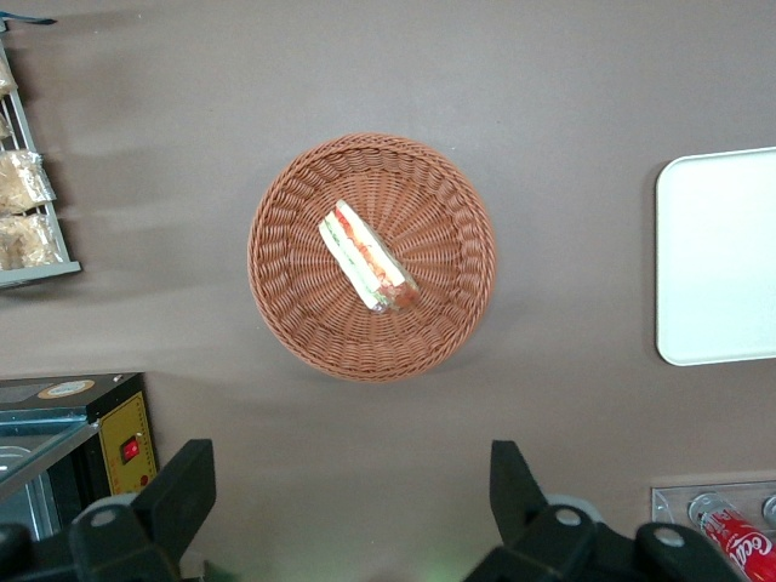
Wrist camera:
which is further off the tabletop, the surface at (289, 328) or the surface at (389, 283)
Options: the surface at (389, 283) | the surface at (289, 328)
the surface at (389, 283)
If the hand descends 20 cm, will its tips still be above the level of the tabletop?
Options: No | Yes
Yes
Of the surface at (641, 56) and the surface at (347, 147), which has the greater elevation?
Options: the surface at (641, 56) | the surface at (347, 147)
the surface at (347, 147)
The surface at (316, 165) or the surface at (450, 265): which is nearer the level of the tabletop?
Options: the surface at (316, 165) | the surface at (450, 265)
the surface at (450, 265)
